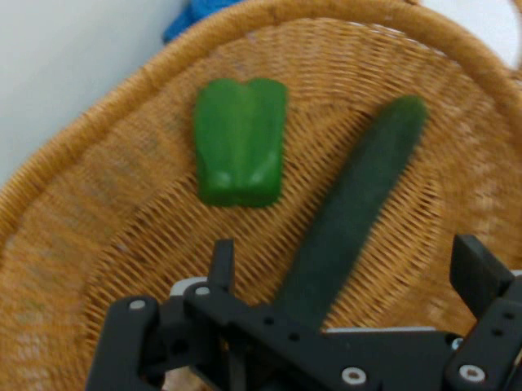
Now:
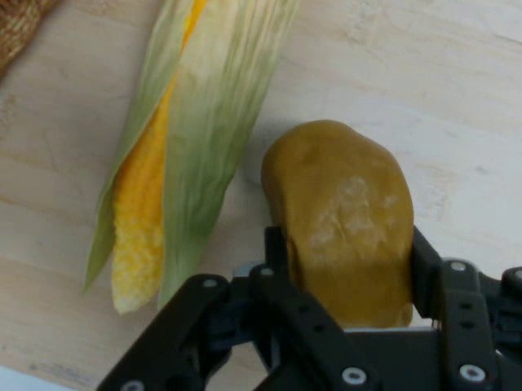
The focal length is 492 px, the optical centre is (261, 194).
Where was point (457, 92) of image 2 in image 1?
out of view
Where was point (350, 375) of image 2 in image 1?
on the gripper
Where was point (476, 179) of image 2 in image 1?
out of view
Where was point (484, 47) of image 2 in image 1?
out of view
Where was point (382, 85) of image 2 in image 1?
out of view
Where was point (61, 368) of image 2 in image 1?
out of view
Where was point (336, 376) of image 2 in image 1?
on the gripper
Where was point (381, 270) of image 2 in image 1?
out of view
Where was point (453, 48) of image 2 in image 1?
out of view
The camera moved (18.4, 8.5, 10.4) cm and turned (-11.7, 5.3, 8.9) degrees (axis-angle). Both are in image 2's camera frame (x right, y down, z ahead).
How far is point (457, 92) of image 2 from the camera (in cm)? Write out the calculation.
In image 1: out of view, so can't triangulate
Depth by eye ≈ 23.6 cm
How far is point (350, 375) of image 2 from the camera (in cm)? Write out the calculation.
In image 1: it moves with the camera, so can't triangulate
Depth by eye ≈ 9.4 cm
